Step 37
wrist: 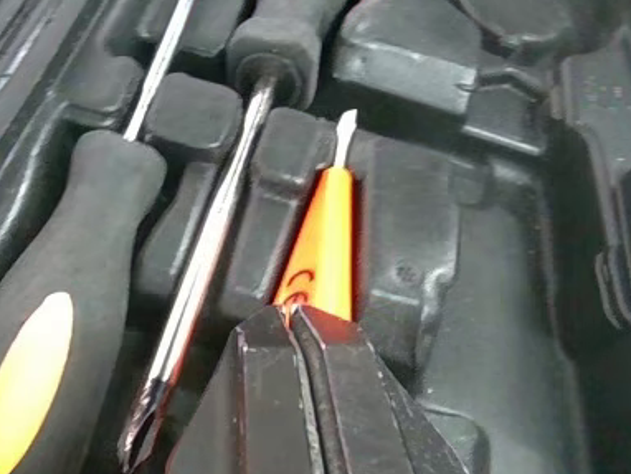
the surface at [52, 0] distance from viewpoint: 5 in
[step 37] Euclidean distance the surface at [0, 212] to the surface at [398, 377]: 3 in
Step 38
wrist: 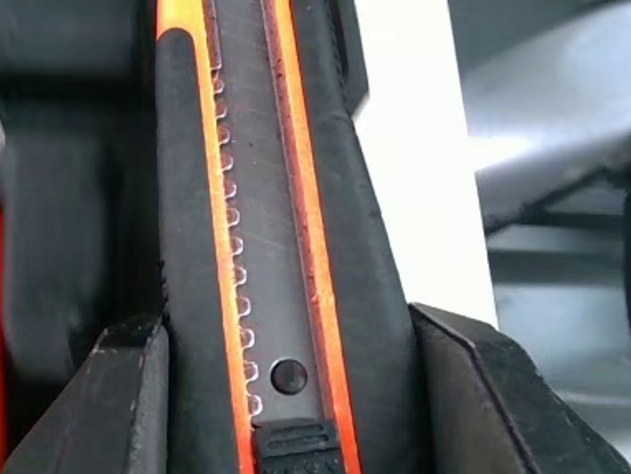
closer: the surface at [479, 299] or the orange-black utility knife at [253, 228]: The orange-black utility knife at [253, 228]
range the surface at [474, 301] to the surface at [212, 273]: 3 in
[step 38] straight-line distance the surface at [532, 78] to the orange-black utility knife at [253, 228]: 13 in
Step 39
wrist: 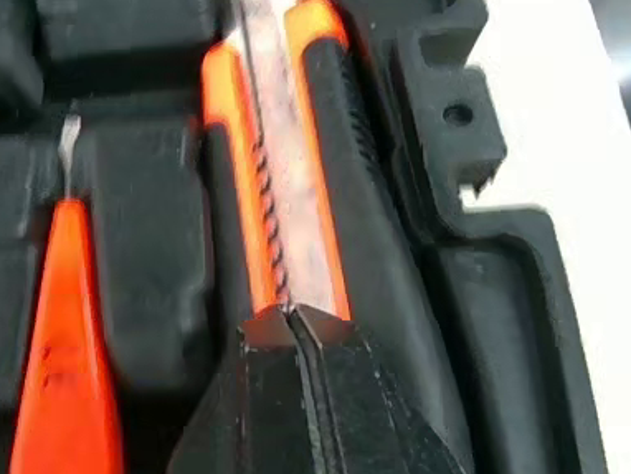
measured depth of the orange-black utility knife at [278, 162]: 5 in
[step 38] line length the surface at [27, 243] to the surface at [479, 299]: 4 in
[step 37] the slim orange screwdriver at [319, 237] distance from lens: 5 in
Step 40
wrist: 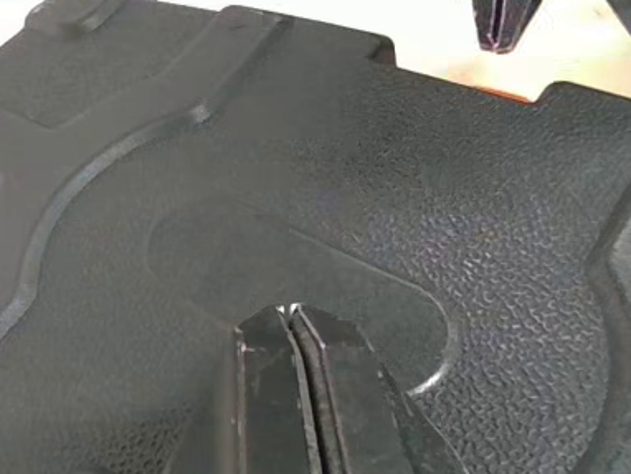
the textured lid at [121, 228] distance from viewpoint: 5 in
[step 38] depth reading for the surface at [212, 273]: 4 in
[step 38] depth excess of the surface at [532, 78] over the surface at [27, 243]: 12 in
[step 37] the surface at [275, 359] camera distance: 3 in
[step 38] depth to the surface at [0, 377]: 4 in
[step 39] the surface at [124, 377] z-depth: 4 in
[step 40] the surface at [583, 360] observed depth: 4 in
